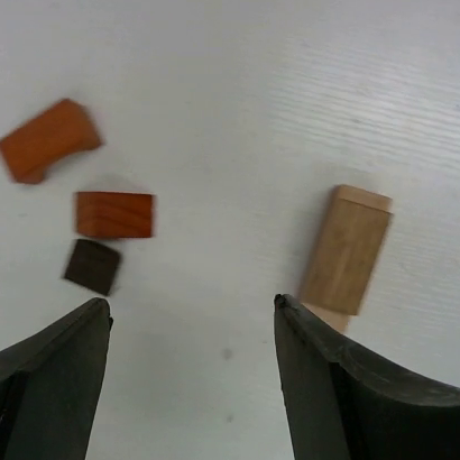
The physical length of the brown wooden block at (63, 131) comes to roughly 6.1 cm.
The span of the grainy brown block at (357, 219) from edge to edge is 3.3 cm.
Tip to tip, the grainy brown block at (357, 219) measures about 7.1 cm.
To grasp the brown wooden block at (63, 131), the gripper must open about 3.1 cm.
